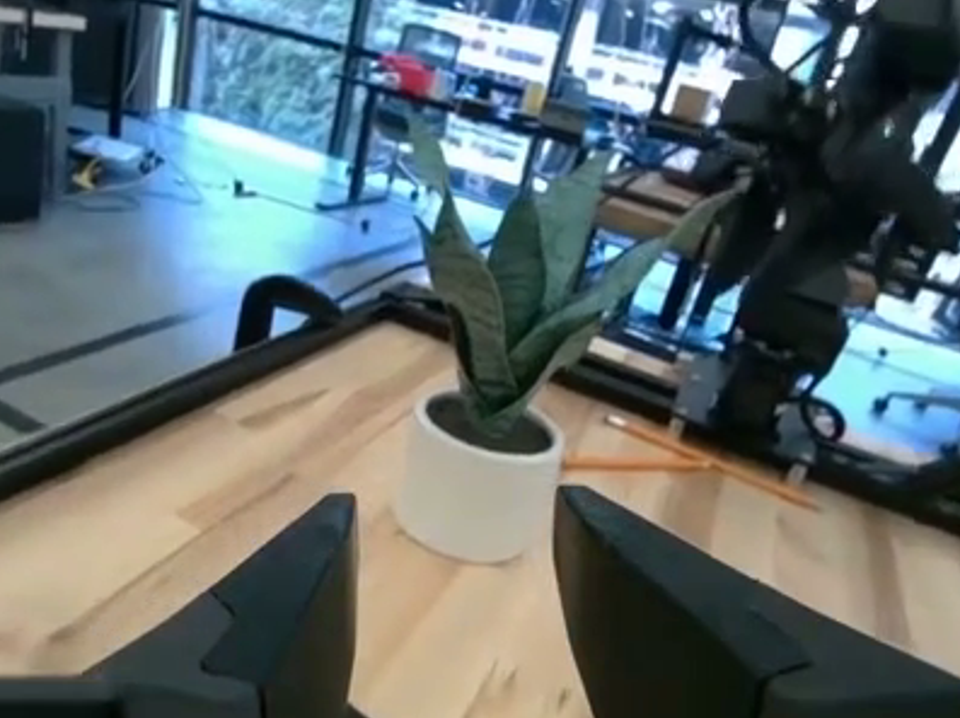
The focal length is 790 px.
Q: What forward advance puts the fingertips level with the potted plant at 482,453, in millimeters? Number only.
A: 314
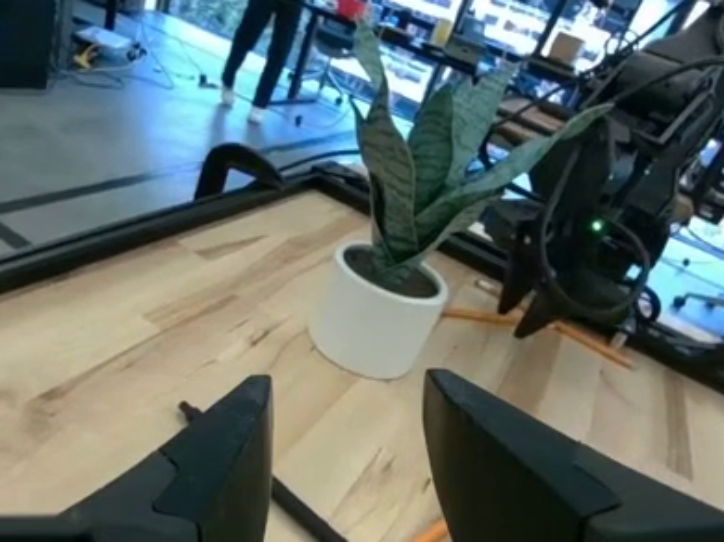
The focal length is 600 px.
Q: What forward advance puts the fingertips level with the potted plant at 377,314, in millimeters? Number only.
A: 322
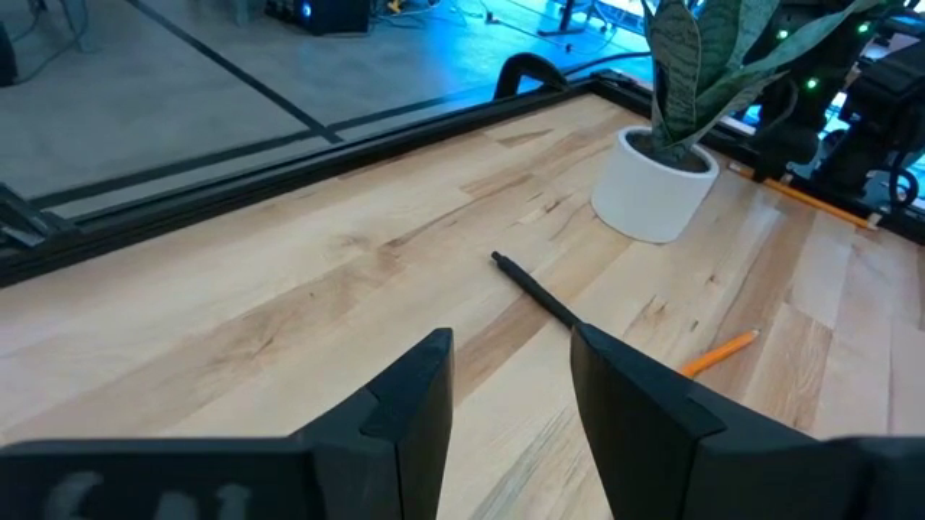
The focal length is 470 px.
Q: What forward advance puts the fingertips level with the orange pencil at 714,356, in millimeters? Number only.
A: 201
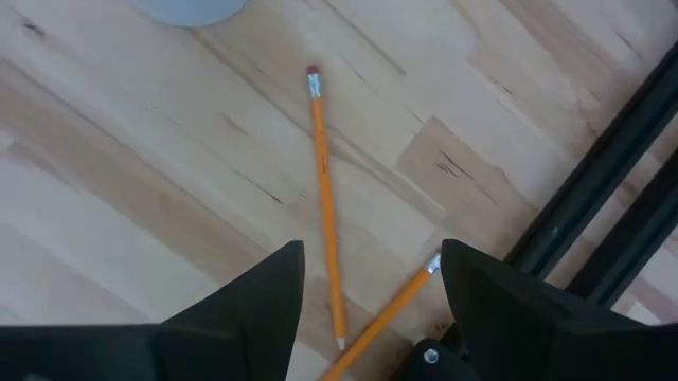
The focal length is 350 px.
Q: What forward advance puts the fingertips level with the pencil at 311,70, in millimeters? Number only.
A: 138
